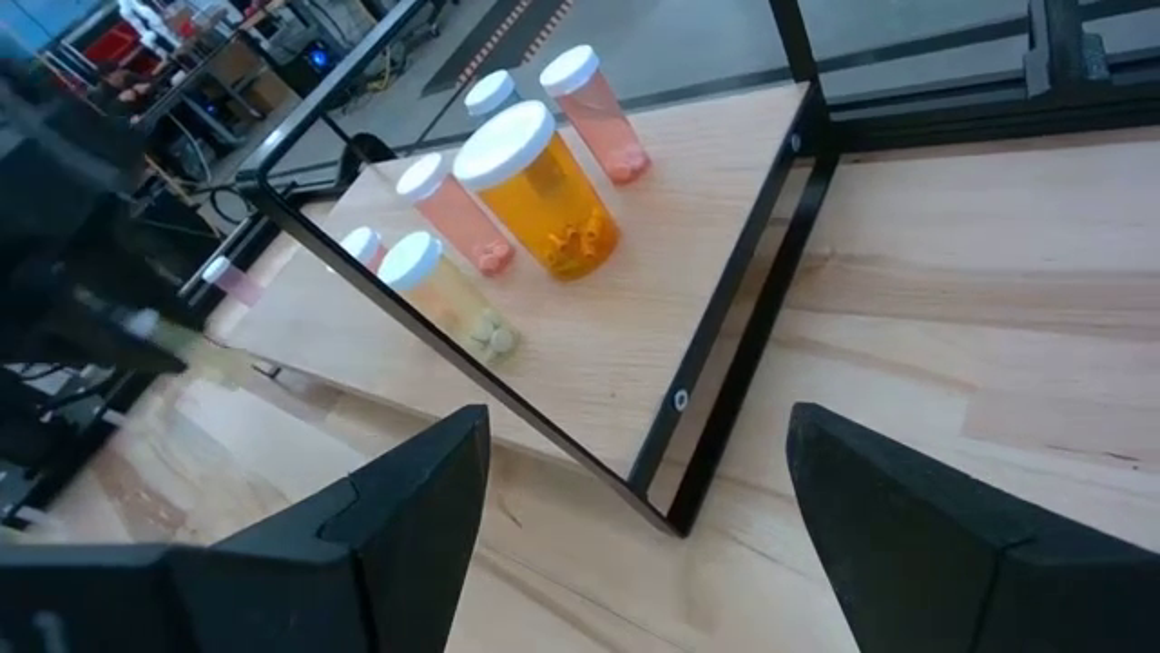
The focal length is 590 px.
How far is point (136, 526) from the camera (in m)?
0.417
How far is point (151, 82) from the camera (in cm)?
237.9
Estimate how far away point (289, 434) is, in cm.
39.2
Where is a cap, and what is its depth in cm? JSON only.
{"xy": [493, 87], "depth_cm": 27.5}
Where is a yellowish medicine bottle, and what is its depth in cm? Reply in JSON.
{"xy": [517, 165], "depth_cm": 21.7}
